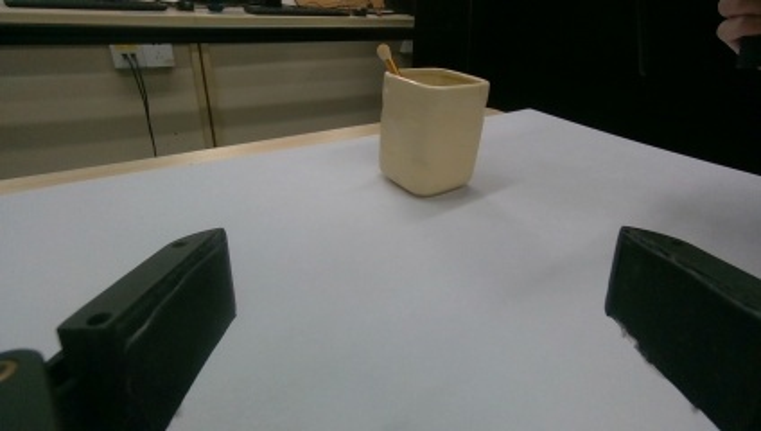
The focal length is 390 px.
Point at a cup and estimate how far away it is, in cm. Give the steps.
Location: (433, 130)
Opposite edges: (382, 116), (480, 134)
Apparent size = sqrt((480 - 382)**2 + (134 - 116)**2) = 100 px
Physical size ~ 9.9 cm
Distance from the camera = focal length * physical size / apparent size = 390 * 9.9 / 100 = 38.6 cm
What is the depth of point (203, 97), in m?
1.42
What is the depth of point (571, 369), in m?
0.22
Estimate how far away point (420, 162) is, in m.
0.37
